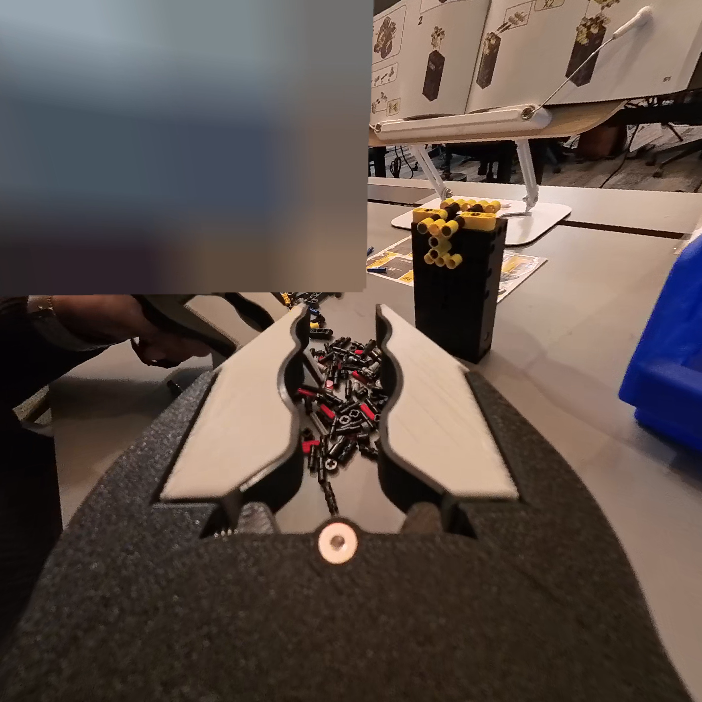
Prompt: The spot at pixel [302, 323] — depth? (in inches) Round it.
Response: 5 inches

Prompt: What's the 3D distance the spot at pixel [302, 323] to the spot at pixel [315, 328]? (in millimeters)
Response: 189 millimeters

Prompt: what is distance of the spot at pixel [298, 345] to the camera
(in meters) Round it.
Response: 0.10 meters

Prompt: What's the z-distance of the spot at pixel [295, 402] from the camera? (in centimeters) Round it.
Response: 25 centimeters

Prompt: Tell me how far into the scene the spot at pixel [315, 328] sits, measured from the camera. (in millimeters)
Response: 310 millimeters

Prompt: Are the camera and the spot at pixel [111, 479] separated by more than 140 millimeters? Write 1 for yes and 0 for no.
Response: 0

